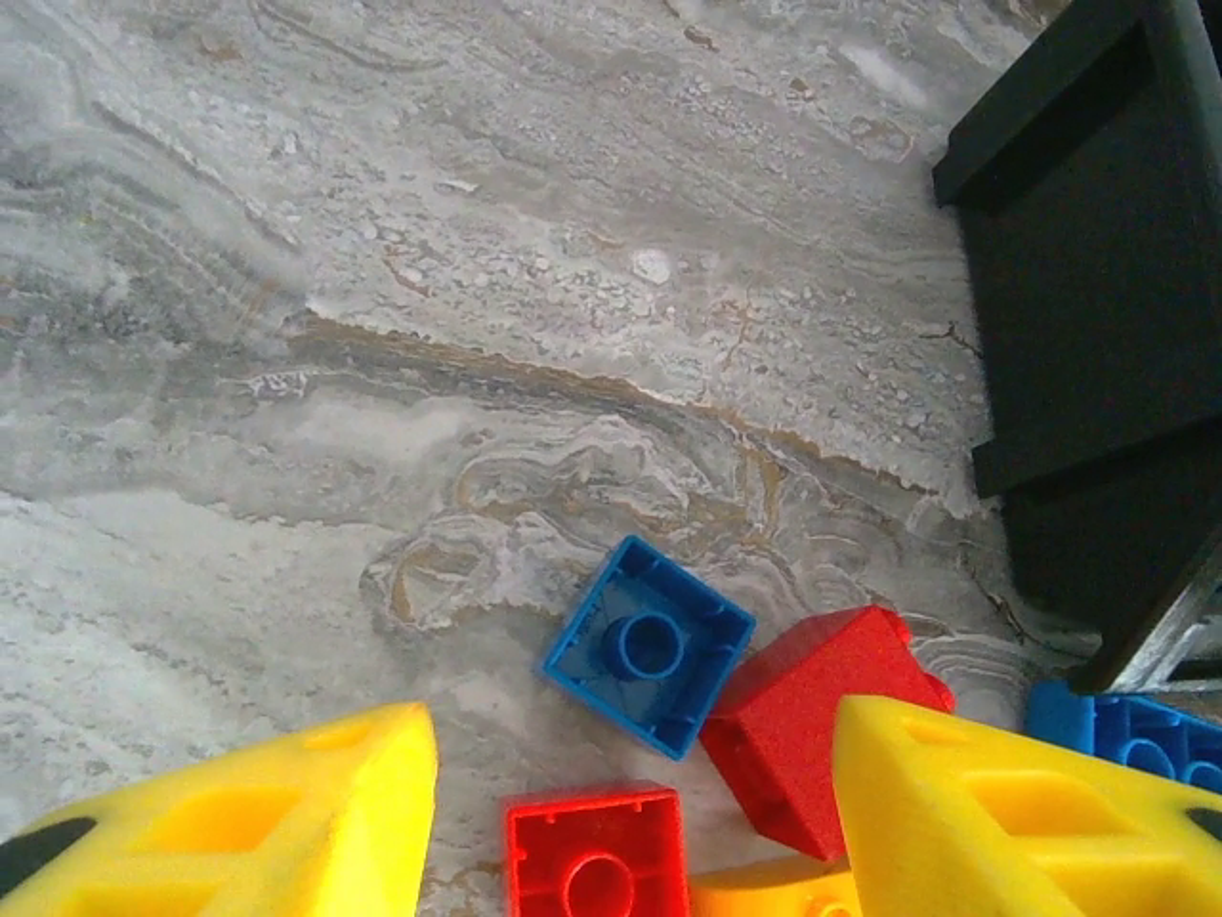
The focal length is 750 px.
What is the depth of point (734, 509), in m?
0.183
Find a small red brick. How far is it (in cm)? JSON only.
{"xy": [596, 856], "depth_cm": 13.2}
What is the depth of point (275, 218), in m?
0.176
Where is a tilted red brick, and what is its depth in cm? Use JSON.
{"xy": [812, 723], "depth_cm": 14.0}
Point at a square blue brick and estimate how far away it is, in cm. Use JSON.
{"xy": [646, 644], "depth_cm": 15.4}
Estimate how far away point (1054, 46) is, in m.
0.185
